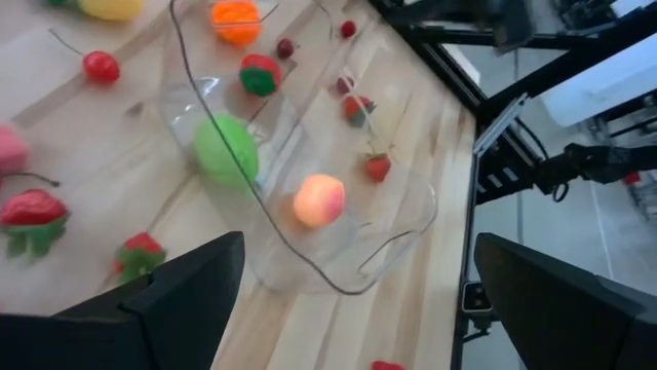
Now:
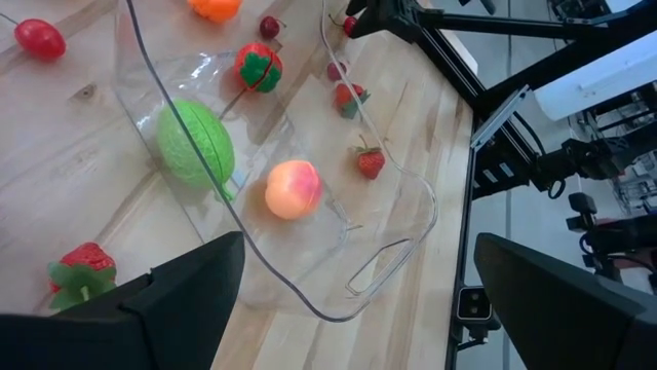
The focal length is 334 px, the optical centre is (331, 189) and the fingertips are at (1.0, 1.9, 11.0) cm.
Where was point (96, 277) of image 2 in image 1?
[148, 259]
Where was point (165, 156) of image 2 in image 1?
[202, 162]
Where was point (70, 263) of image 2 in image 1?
[129, 247]
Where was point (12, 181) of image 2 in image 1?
[82, 181]
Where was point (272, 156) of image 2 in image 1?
[287, 161]
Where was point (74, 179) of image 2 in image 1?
[128, 180]
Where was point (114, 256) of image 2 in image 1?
[163, 242]
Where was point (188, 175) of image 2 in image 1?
[221, 178]
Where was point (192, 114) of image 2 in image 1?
[225, 126]
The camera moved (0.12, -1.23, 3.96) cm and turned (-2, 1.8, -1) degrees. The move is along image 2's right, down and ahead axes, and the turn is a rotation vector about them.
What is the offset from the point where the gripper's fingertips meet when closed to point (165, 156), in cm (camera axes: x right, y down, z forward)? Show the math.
In image 1: (202, 162)
Lens distortion: small
With the camera's turn undone = (202, 162) rotated by (2, -1.8, 1) degrees = (190, 147)
Shift in x = 190 - 165 = 25 px
Pixels from centre = 190 - 331 = -141 px
Depth = (focal length · move right - pixels from centre · move ahead) / shift = (334 · 0.12 - (-141) · 3.96) / 25 = (40.08 - (-558.36)) / 25 = 598.44 / 25 = 23.9 cm
Right of the camera = (x - centre x) · depth / focal length = (165 - 331) · 23.9 / 334 = -11.9 cm
Down from the camera = (y - centre y) · depth / focal length = (156 - 189) · 23.9 / 334 = -2.4 cm
Offset = (right, down, depth) - fingertips = (-11.9, -2.4, 23.9) - (1.0, 1.9, 11.0) = (-12.9, -4.3, 12.9) cm
Between the fingers? no
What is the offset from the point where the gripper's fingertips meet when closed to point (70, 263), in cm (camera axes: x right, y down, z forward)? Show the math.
In image 1: (129, 247)
Lens distortion: small
With the camera's turn undone = (129, 247) rotated by (2, -1.8, 1) degrees = (115, 232)
Shift in x = 115 - 70 = 45 px
Pixels from centre = 115 - 331 = -216 px
Depth = (focal length · move right - pixels from centre · move ahead) / shift = (334 · 0.12 - (-216) · 3.96) / 45 = (40.08 - (-855.36)) / 45 = 895.44 / 45 = 19.9 cm
Right of the camera ≈ -15.8 cm
Down from the camera ≈ 4.5 cm
Offset = (right, down, depth) - fingertips = (-15.8, 4.5, 19.9) - (1.0, 1.9, 11.0) = (-16.8, 2.6, 8.9) cm
Between the fingers? no
